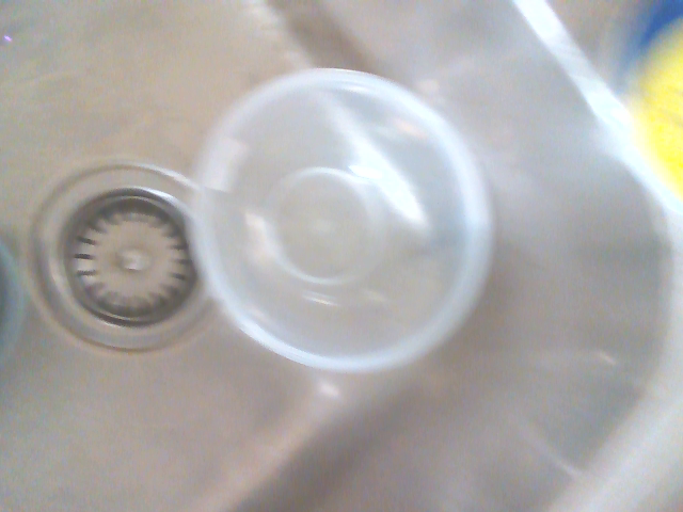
**Question:** What is the distance between the camera and the spot at pixel <247, 274>? Use millimetres. Tell me briefly.
**Answer:** Depth: 413 mm.

**Question:** Is the gap between the camera and the round drain @ <128, 254> smaller than 290 mm? Yes or no?
**Answer:** no

**Question:** distance camera the spot at pixel <144, 336>
Use millimetres. Tell me briefly.
**Answer:** Roughly 418 mm.

**Question:** What depth would a depth sensor at the camera report for the spot at pixel <496, 196>? Use millimetres. Tell me briefly.
**Answer:** Roughly 412 mm.

**Question:** So how far is the spot at pixel <160, 19> from the round drain @ <128, 254>? Use millimetres. Tell me briefly.
**Answer:** The distance is about 156 mm.

**Question:** need distance the spot at pixel <273, 406> to the spot at pixel <496, 196>
Use millimetres. Tell me briefly.
**Answer:** Approximately 200 mm.

